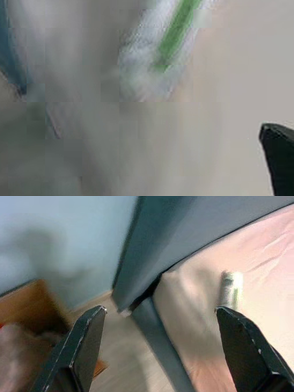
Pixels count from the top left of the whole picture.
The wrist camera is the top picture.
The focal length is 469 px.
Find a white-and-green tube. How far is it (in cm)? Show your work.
Pixel: (175, 19)
Edges: (143, 6), (197, 30)
Apparent size = √((197 − 143)² + (30 − 6)²) = 59 px
Actual size ≈ 4.6 cm
Depth = focal length × actual size ÷ apparent size = 469 × 4.6 ÷ 59 = 36.6 cm
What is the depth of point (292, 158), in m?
0.097
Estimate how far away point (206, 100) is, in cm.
33.6
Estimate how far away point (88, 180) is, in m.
0.340
